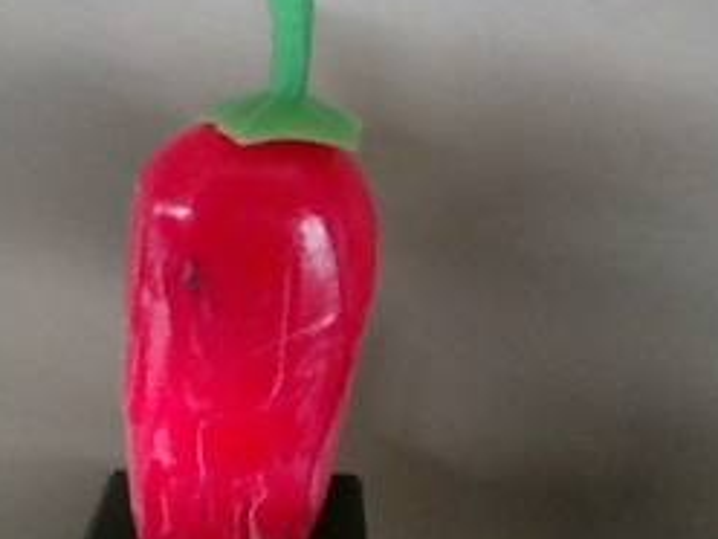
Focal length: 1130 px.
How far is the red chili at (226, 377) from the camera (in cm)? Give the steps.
Actual size ~ 2.6 cm
Edges: (128, 375), (348, 380)
Apparent size = sqrt((348 - 128)**2 + (380 - 375)**2) = 220 px
Distance = focal length * actual size / apparent size = 1130 * 2.6 / 220 = 13.4 cm
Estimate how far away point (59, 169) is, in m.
0.171
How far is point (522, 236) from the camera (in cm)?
16.8
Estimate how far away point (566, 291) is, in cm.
16.9
